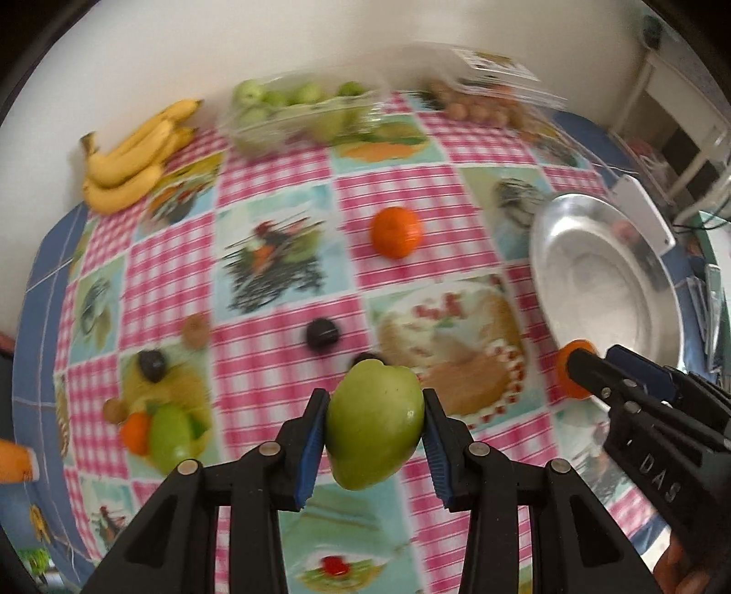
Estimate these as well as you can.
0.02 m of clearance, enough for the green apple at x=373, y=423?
nope
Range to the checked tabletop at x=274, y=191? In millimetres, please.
roughly 239 mm
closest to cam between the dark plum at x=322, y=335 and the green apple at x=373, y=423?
the green apple
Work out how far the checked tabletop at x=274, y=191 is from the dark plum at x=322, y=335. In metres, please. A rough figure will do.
roughly 0.16 m
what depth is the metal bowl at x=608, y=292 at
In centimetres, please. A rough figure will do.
roughly 21 cm
